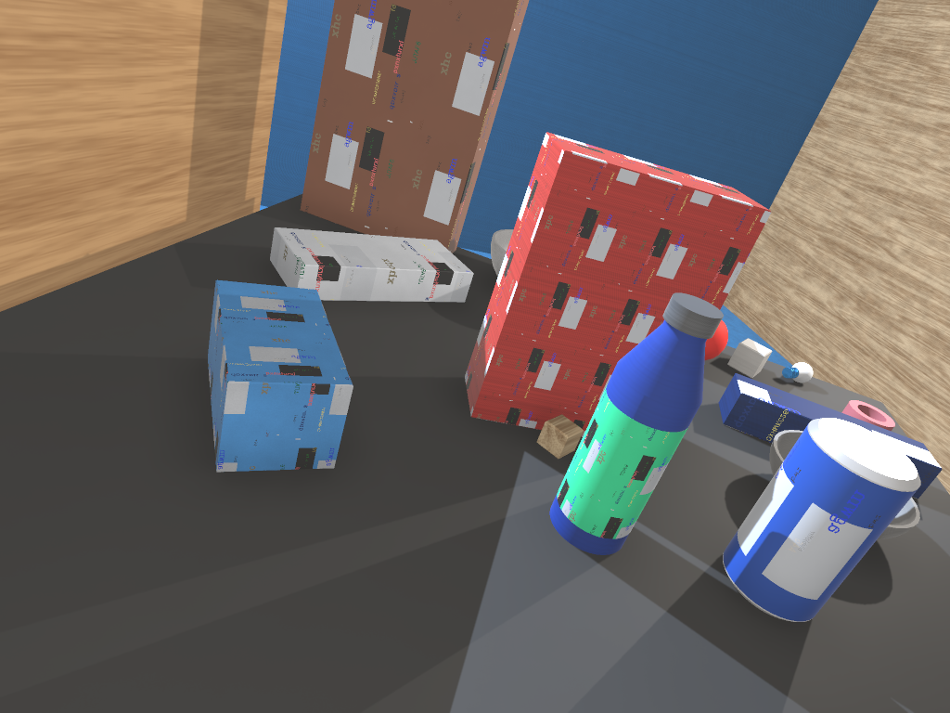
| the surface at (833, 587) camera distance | 394 millimeters |
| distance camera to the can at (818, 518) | 374 millimeters |
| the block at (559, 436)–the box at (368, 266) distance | 259 millimeters |
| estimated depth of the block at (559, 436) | 487 millimeters |
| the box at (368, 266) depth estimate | 616 millimeters |
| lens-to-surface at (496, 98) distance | 730 millimeters |
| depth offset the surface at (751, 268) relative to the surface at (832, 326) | 657 millimeters |
